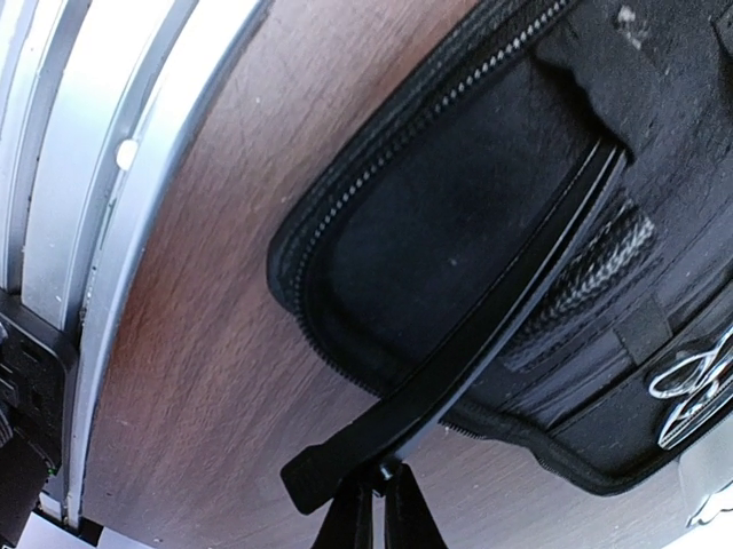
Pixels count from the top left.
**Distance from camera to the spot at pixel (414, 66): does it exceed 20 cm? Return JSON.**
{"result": false}

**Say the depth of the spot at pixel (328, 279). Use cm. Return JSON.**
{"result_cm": 9.0}

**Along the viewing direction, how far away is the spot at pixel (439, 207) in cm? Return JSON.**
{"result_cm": 8.2}

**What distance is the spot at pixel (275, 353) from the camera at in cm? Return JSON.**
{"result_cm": 11.5}

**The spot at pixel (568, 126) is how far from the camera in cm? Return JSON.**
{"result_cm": 7.2}

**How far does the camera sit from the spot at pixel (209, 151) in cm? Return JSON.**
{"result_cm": 8.3}

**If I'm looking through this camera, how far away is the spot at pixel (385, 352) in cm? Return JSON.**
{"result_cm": 10.2}

